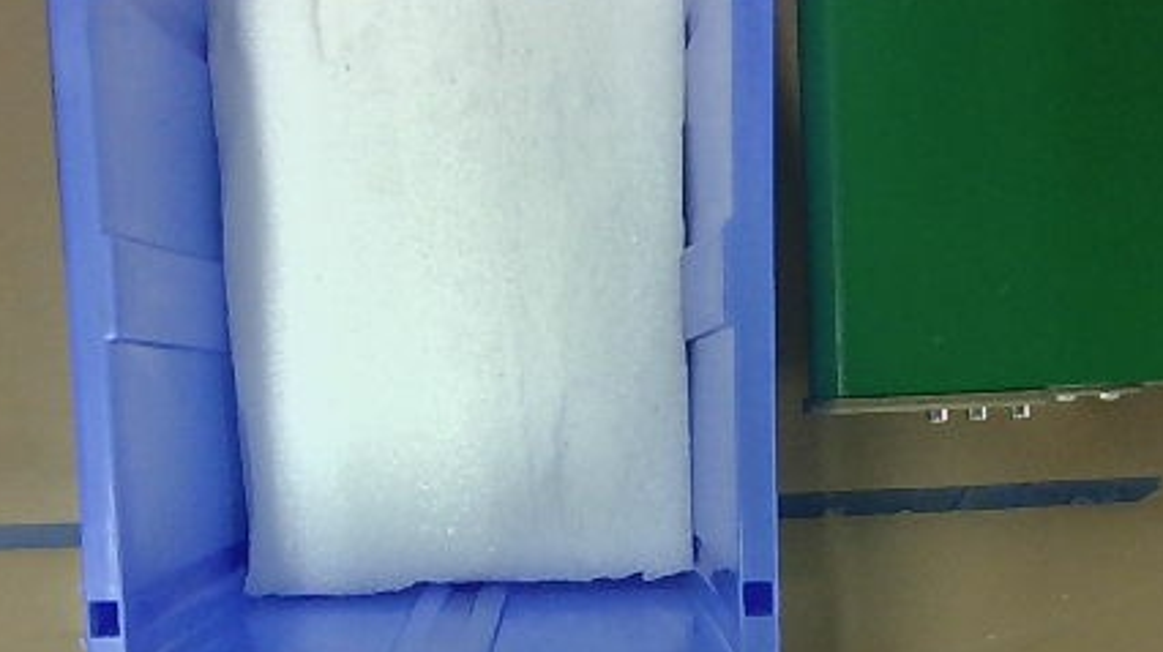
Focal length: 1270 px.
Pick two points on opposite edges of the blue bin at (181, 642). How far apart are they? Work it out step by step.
Real span ≈ 20.1 cm
Edges: (69, 273), (771, 267)
Span in pixels = sqrt((771 - 69)^2 + (273 - 267)^2) = 702 px
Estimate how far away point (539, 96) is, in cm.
46.1
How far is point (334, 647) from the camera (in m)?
0.400
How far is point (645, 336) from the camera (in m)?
0.469
